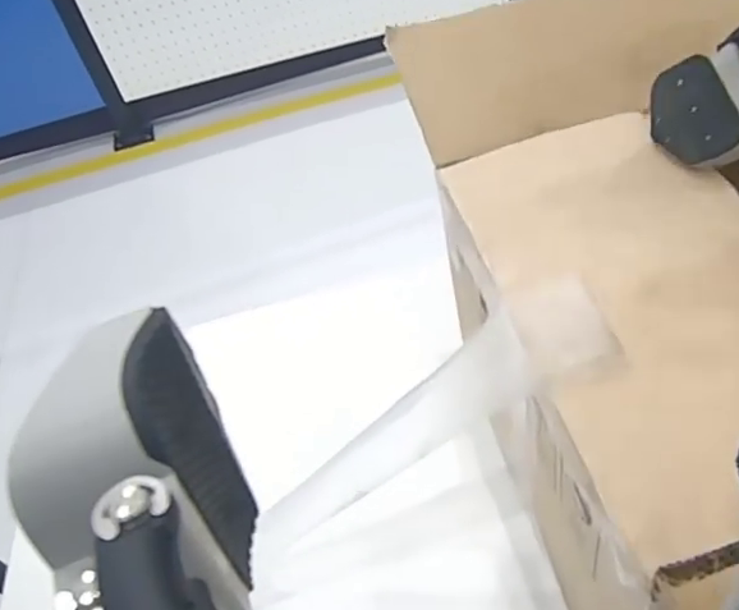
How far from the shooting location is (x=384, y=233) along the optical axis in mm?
1665

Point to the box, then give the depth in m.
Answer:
(703, 319), 0.212 m

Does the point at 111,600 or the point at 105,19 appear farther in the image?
the point at 105,19

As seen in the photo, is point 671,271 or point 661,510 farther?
point 671,271

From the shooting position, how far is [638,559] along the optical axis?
15.7 centimetres

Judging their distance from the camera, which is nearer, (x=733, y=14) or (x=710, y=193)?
(x=710, y=193)

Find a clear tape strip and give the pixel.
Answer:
(405, 432)

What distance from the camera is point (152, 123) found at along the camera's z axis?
237.1 centimetres

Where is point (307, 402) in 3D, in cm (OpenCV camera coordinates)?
(-4.3, 6.9, 43.9)

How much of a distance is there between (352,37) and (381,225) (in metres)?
1.051

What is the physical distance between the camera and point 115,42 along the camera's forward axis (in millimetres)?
2162

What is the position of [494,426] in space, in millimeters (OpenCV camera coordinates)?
(78, 76, 375)

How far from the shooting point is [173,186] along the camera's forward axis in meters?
2.041

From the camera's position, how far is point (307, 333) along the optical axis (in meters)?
0.490

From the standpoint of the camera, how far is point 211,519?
3.90 inches

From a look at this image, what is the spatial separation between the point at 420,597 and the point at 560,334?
184mm

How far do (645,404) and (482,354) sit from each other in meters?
0.068

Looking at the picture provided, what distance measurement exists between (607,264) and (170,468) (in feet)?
0.652

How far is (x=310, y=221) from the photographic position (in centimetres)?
176.3
